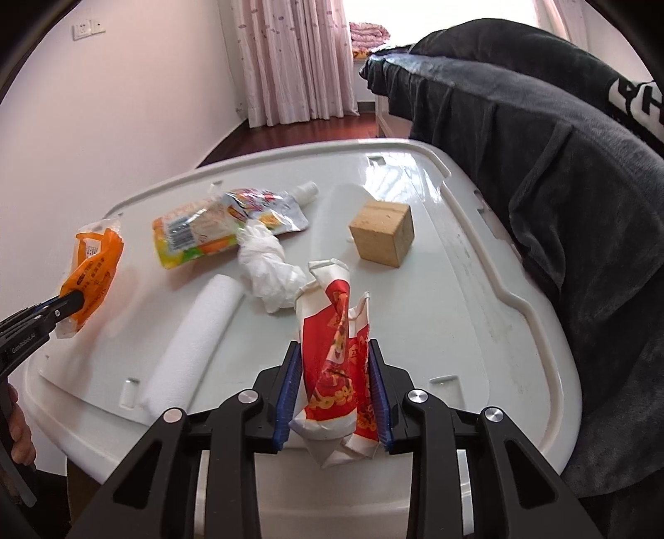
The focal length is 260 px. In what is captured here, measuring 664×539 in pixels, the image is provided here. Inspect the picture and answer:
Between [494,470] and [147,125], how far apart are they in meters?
1.242

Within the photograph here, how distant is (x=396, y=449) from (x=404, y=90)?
26.57 inches

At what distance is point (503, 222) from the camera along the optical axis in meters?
0.210

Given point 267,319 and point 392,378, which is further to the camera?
point 267,319

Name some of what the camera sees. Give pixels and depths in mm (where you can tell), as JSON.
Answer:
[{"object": "crumpled white wad", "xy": [270, 270], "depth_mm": 163}, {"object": "white foam roll", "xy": [191, 348], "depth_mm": 144}, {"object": "tan block", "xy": [383, 231], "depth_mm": 165}, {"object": "dark blanket", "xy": [539, 145]}, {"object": "spouted drink pouch", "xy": [282, 209], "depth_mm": 230}]

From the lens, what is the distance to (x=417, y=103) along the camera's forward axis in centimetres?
36.5

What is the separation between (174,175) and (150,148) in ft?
0.674

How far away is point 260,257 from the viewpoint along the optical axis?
0.564 ft

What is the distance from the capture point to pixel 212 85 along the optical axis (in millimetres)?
1060

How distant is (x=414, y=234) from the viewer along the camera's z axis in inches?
8.29

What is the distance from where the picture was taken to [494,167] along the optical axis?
0.218 meters

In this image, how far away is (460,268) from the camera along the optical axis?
184 mm

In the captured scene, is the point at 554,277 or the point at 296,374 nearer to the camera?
the point at 296,374

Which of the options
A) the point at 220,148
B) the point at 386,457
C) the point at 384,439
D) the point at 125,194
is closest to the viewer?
the point at 384,439

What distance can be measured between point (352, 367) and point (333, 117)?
6.554ft

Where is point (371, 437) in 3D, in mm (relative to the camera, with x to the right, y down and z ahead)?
(14, 59, 88)

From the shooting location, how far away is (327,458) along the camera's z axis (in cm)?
9.0

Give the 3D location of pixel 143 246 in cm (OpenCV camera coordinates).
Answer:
(-24.5, -5.3, 25.6)
